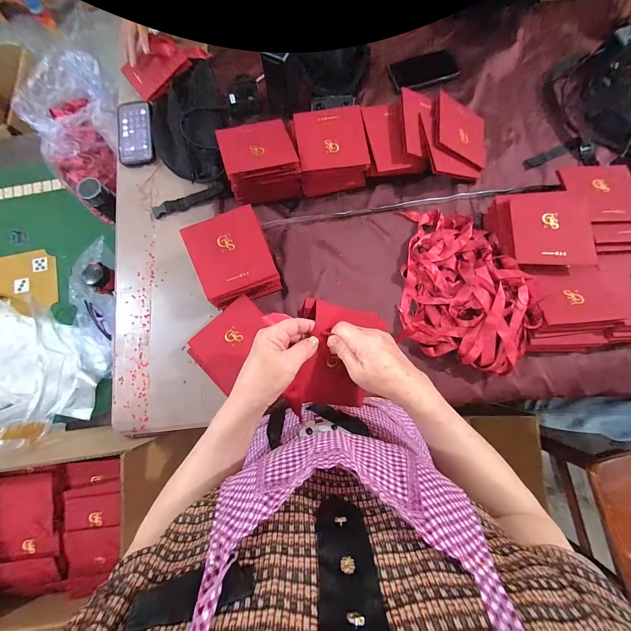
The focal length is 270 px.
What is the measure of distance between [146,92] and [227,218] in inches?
17.66

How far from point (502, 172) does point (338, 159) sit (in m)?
0.391

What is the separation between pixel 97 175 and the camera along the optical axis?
2.510ft

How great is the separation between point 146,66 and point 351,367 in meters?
0.823

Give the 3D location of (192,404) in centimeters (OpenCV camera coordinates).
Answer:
(-24.6, 17.7, 54.8)

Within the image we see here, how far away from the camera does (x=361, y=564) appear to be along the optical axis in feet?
0.600

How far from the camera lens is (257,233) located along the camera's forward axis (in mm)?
528

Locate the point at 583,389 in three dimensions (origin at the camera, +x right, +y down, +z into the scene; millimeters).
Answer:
(545, 150, 557)

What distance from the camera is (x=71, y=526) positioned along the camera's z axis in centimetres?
66.2

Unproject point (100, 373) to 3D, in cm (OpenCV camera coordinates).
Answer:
(-60.6, 16.3, 77.3)

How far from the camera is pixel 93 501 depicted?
2.281ft

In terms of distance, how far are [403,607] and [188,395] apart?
0.499m

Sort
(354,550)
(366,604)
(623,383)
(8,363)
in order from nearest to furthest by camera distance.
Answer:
(366,604) < (354,550) < (623,383) < (8,363)

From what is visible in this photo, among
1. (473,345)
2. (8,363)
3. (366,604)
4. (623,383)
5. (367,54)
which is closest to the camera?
(366,604)

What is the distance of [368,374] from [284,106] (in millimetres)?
679

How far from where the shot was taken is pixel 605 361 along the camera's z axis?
1.837 ft

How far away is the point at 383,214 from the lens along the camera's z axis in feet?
1.968

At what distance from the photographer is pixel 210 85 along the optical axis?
0.639 metres

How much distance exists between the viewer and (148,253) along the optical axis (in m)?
0.598

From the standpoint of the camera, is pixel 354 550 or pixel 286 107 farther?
pixel 286 107

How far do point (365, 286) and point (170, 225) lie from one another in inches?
17.72

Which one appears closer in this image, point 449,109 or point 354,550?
point 354,550

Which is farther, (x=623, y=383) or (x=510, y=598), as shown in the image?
(x=623, y=383)
